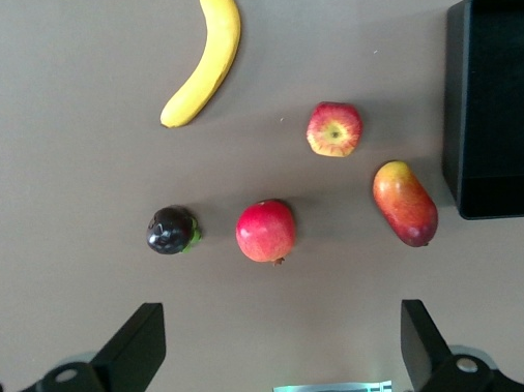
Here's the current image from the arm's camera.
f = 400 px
In a photo editor, should I drag the curved yellow banana left or right to bring it horizontally closer to the oval red-and-yellow fruit at column 403, row 200?
Answer:
right
Would light from a torch held at the curved yellow banana have to travel right or left across the picture to reach the oval red-and-yellow fruit at column 403, row 200?
Answer:
right
